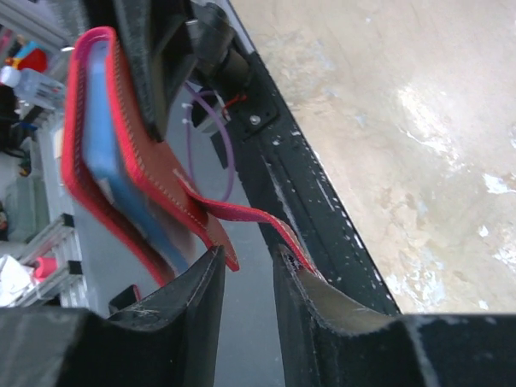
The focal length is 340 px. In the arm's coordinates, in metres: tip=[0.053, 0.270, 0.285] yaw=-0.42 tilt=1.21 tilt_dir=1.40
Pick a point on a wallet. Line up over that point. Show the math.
Wallet: pixel (172, 198)
Spot straight below the gripper: (382, 278)
Offset right in the picture ≈ -0.006 m
Offset up in the picture ≈ 0.015 m
Picture right, in the arm's axes = (cos(yaw), sin(yaw)) = (cos(-0.42), sin(-0.42)) = (0.913, -0.408)
Picture up, in the arm's axes = (-sin(yaw), cos(yaw)) = (0.408, 0.913)
Move = offset right × picture right + offset up × picture up = -0.006 × (0.913, -0.408) + 0.015 × (0.408, 0.913) = (0.001, 0.016) m
New position = tip + move = (0.053, 0.270) + (0.001, 0.016) = (0.054, 0.286) m
Length of the move = √(0.001² + 0.016²) = 0.016 m
Already lined up (within 0.02 m)? 0.016 < 0.02, so yes
